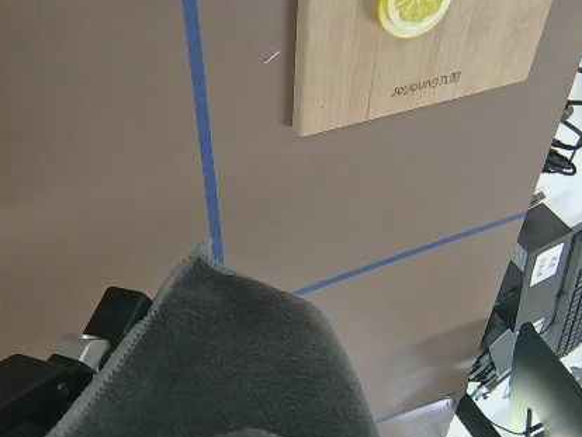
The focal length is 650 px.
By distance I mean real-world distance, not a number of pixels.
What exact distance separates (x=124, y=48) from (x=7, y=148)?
0.353 feet

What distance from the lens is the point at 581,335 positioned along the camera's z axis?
1.36 m

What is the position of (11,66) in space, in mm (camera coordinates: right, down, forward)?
(-178, -97, 416)

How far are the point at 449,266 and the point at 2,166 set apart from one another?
1.789ft

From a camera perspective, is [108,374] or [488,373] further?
[488,373]

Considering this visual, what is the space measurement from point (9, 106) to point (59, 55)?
1.91 inches

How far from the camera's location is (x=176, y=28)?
0.45 metres

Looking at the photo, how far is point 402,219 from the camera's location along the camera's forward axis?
71.1 cm

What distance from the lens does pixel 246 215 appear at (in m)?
0.60

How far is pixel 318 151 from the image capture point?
1.926 feet

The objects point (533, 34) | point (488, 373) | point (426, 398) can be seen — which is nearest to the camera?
point (533, 34)

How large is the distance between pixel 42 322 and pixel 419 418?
73.3cm

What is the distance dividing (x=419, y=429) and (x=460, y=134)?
66.8 centimetres

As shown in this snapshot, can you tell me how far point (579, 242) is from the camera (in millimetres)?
1087

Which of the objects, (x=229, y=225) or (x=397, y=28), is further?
(x=229, y=225)

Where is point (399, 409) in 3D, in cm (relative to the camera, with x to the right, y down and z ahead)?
(17.4, 30.6, 104.5)

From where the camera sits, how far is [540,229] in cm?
99.5

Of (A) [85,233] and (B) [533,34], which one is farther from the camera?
(B) [533,34]

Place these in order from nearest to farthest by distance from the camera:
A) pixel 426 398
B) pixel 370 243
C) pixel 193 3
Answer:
1. pixel 193 3
2. pixel 370 243
3. pixel 426 398

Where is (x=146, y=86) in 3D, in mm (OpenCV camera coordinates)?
(-103, -95, 468)

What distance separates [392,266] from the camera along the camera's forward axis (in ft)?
2.50

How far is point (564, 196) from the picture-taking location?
1.02 metres

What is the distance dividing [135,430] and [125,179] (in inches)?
13.14
